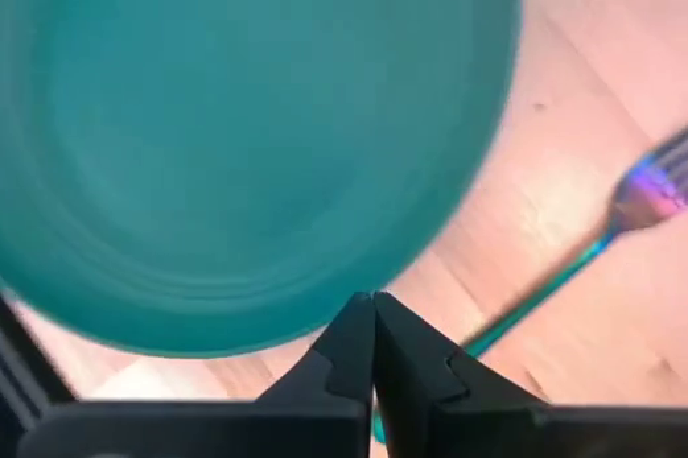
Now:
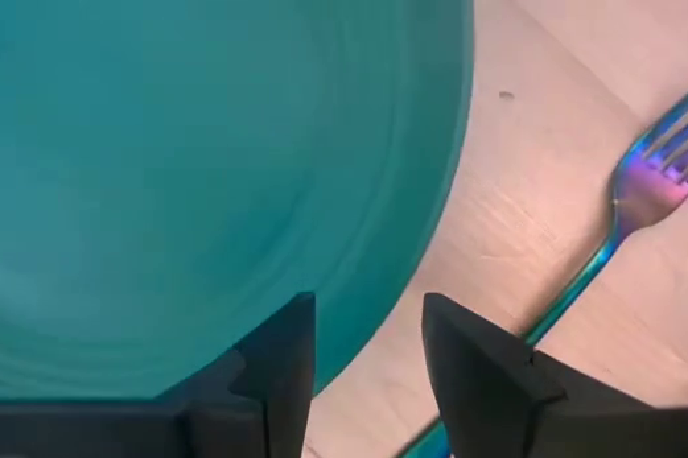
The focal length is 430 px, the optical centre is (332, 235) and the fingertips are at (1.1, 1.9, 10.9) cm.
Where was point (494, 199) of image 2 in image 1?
[514, 190]
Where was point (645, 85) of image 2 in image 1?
[656, 111]
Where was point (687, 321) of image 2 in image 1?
[661, 314]
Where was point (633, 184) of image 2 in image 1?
[633, 193]
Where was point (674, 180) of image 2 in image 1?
[668, 195]
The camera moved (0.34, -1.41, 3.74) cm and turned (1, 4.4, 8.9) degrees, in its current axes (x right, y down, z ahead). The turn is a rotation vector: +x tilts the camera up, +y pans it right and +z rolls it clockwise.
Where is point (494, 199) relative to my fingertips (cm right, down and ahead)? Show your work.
Same point in image 1: (514, 190)
Lens distortion: small
Corrected for the turn = (514, 190) rotated by (-1, -4.4, -8.9) degrees = (468, 174)
Disparity in x = 468 - 494 = -26 px
Pixels from centre = 468 - 332 = 136 px
Depth = (focal length × move right - pixels from centre × move ahead) / disparity = (430 × 0.34 - 136 × 3.74) / (-26) = (146.2 - 508.64) / (-26) = -362.44 / (-26) = 13.9 cm
Right of the camera = (x - centre x) × depth / focal length = (494 - 332) × 13.9 / 430 = 5.2 cm
Down from the camera = (y - centre y) × depth / focal length = (199 - 235) × 13.9 / 430 = -1.2 cm
Offset = (right, down, depth) - fingertips = (5.2, -1.2, 13.9) - (1.1, 1.9, 10.9) = (4.1, -3.1, 3.0) cm
Would the fingertips close on that exact spot? no
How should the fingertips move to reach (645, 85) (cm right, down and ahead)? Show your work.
Same point in image 1: (656, 111)
Lens distortion: small
Corrected for the turn = (656, 111) rotated by (-1, -4.4, -8.9) degrees = (585, 82)
Disparity in x = 585 - 645 = -60 px
Pixels from centre = 585 - 332 = 253 px
Depth = (focal length × move right - pixels from centre × move ahead) / disparity = (430 × 0.34 - 253 × 3.74) / (-60) = (146.2 - 946.22) / (-60) = -800.02 / (-60) = 13.3 cm
Right of the camera = (x - centre x) × depth / focal length = (645 - 332) × 13.3 / 430 = 9.7 cm
Down from the camera = (y - centre y) × depth / focal length = (85 - 235) × 13.3 / 430 = -4.6 cm
Offset = (right, down, depth) - fingertips = (9.7, -4.6, 13.3) - (1.1, 1.9, 10.9) = (8.6, -6.5, 2.4) cm
Would the fingertips close on that exact spot? no
